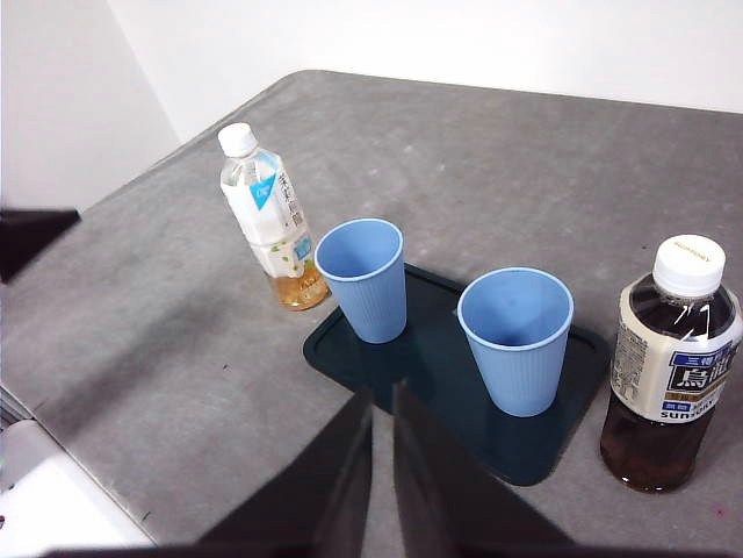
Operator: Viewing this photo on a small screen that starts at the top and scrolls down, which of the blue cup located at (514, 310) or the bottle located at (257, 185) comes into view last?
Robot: the blue cup
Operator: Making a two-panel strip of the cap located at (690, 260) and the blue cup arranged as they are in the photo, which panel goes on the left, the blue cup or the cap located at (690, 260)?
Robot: the blue cup
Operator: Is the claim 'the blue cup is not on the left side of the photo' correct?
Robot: yes
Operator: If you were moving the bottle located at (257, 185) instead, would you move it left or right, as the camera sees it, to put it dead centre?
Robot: right
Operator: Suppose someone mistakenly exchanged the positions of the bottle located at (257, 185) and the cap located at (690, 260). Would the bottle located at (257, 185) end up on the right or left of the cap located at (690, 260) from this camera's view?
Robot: right
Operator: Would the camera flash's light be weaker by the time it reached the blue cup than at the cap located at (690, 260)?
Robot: yes
